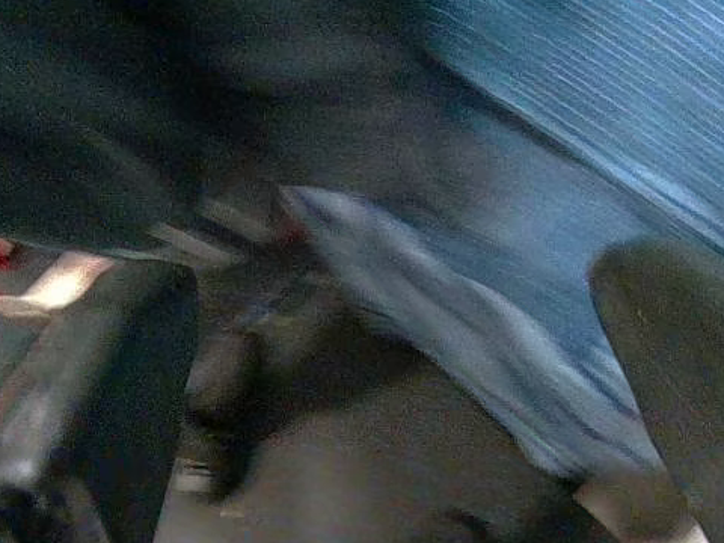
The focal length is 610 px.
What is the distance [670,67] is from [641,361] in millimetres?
69

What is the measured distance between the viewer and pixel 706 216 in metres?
0.143

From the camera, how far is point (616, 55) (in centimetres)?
13.1

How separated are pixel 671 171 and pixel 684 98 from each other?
19 millimetres

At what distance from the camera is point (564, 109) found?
0.148 metres

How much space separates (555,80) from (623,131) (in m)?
0.020

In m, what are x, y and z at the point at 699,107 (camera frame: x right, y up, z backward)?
(0.070, 0.034, -0.126)

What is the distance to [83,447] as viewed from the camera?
60 millimetres

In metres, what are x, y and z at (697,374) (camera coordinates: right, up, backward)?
(0.042, -0.013, -0.075)

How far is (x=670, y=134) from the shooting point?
135mm

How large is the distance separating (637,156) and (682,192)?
0.013 metres

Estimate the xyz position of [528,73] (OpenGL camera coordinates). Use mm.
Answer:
(40, 48, -147)

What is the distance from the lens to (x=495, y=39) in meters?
0.146

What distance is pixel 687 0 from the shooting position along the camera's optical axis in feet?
0.373

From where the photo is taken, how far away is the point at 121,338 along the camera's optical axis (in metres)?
0.069

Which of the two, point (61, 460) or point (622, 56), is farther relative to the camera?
point (622, 56)

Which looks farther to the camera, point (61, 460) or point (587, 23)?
point (587, 23)

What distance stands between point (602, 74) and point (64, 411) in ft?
0.414

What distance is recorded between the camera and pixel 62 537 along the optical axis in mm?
60

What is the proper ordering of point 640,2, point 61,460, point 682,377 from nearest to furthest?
1. point 61,460
2. point 682,377
3. point 640,2

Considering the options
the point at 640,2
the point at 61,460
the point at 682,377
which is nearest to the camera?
the point at 61,460

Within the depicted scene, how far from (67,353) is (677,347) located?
0.074 m
